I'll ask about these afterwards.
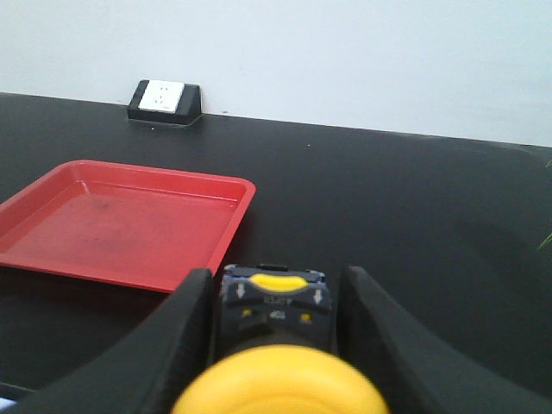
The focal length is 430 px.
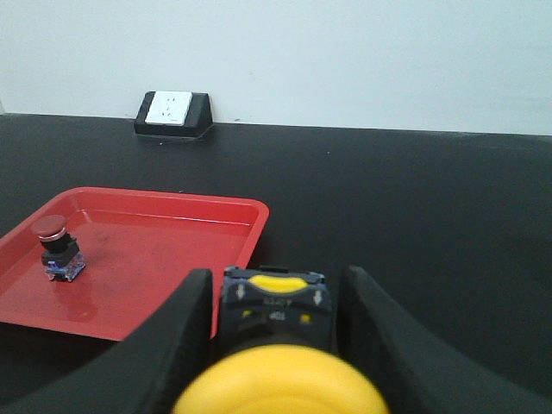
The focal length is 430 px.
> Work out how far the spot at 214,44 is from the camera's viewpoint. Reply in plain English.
The distance from the camera to the spot at 214,44 is 882 mm.
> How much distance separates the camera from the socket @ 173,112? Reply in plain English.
The camera is separated from the socket @ 173,112 by 914 mm.
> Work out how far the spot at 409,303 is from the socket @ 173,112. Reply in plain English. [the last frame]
Measured point to point, the spot at 409,303 and the socket @ 173,112 are 645 mm apart.
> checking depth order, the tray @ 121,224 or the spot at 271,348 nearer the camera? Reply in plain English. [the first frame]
From the camera's viewpoint, the closer of the tray @ 121,224 and the spot at 271,348 is the spot at 271,348.
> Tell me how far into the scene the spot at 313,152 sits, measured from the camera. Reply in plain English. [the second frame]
From the lens, the spot at 313,152 is about 807 mm away.
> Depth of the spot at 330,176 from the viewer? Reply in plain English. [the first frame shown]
Along the camera's viewing axis, the spot at 330,176 is 766 mm out.
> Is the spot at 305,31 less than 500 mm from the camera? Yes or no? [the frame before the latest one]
no
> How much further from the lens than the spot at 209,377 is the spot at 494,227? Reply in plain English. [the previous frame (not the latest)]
The camera's distance to the spot at 494,227 is greater than its distance to the spot at 209,377 by 570 mm.
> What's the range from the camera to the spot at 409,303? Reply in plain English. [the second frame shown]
By my estimate, the spot at 409,303 is 470 mm from the camera.
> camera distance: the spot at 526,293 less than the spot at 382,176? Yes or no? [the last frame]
yes
